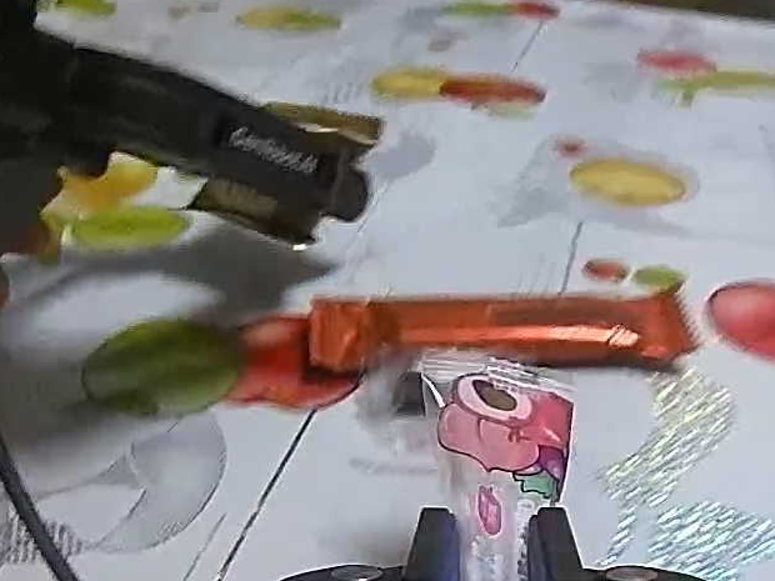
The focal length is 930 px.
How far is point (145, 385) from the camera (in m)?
0.274
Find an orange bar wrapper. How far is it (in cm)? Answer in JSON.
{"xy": [550, 329], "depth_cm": 29.1}
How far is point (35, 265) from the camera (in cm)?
33.3
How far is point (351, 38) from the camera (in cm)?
62.3
